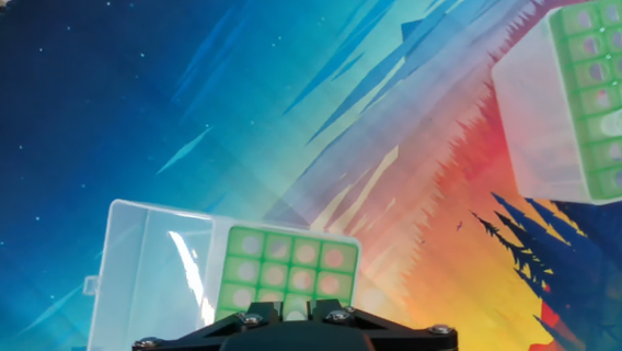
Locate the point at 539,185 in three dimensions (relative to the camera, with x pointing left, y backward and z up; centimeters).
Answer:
(-18.1, -39.9, -0.8)

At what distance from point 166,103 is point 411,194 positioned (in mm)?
239

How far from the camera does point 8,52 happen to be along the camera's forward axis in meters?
0.462

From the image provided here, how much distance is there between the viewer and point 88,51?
460 mm

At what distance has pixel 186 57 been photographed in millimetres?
457

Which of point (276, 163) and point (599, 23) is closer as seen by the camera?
point (599, 23)

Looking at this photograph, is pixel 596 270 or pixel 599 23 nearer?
pixel 599 23

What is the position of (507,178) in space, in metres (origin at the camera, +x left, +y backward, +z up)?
(-0.175, -0.445, -0.002)

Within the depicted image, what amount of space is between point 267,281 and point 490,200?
0.232m

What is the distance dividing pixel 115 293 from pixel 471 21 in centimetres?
37.9

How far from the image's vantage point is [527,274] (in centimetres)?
44.2

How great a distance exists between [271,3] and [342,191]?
184mm

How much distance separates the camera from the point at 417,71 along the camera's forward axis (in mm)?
450

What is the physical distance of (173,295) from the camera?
1.436 feet

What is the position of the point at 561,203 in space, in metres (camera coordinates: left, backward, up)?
(-0.219, -0.440, -0.025)

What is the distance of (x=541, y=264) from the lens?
1.448 ft

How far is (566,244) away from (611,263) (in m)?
0.042

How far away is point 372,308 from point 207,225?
0.167 m

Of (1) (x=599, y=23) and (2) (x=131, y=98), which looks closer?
(1) (x=599, y=23)

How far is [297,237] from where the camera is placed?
0.315 m

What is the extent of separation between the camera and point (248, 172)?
17.77 inches
